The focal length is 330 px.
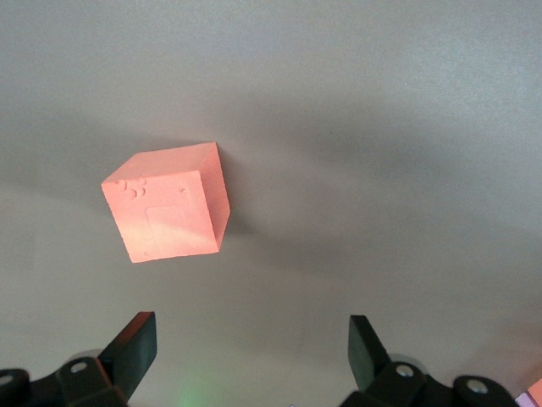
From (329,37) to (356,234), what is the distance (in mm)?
154

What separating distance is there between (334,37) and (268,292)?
0.219 metres

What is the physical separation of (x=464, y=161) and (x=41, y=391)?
0.281 meters

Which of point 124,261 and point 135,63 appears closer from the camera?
point 135,63

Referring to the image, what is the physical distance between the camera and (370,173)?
256 millimetres

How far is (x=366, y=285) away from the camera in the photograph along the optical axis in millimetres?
307

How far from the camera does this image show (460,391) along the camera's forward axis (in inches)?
3.70

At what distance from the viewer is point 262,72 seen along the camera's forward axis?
222mm

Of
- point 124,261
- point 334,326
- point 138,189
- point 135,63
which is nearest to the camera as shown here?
point 138,189

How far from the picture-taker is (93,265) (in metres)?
0.298

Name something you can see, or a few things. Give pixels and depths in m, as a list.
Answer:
- lone orange block (169, 203): 0.204 m

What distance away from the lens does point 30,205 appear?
0.885 ft

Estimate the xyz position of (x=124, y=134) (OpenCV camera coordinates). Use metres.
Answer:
(-0.111, -0.054, 0.242)

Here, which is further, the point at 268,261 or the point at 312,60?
the point at 268,261

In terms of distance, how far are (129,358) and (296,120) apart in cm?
18.0

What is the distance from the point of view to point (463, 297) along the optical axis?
0.314m

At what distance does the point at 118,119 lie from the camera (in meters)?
0.237

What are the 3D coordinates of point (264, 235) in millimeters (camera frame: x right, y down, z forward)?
(-8, 24, 282)
